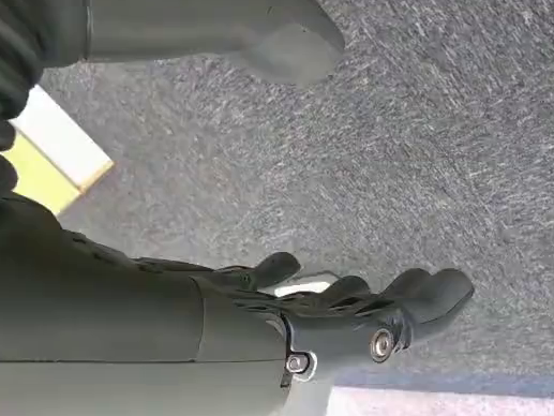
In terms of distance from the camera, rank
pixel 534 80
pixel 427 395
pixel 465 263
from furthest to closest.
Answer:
1. pixel 427 395
2. pixel 465 263
3. pixel 534 80

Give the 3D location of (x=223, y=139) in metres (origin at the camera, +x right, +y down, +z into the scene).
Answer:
(-0.113, -0.149, 1.041)

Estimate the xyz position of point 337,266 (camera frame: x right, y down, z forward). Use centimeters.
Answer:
(15.1, 14.4, 113.8)

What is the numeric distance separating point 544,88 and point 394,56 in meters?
0.22

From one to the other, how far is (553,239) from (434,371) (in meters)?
0.64

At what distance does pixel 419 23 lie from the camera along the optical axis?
24.50 inches

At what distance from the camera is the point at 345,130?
2.724ft

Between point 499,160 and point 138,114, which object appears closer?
point 499,160

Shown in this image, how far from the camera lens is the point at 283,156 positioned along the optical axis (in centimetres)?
97.0

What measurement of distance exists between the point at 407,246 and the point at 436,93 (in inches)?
14.68

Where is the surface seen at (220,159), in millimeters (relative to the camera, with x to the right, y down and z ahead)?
(-126, -113, 1096)

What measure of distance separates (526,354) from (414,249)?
366 millimetres

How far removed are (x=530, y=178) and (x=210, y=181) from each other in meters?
0.75

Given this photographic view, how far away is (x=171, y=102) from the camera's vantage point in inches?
41.37

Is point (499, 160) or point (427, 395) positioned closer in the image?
point (499, 160)

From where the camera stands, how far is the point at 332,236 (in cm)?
106.6

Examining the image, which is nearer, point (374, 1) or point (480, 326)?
point (374, 1)

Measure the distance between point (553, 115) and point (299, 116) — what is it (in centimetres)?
43.9

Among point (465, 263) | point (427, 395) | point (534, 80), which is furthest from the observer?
point (427, 395)

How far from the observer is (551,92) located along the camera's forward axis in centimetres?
58.1

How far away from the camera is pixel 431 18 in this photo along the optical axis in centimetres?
61.0

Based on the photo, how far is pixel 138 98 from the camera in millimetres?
1104

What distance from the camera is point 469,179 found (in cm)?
75.1
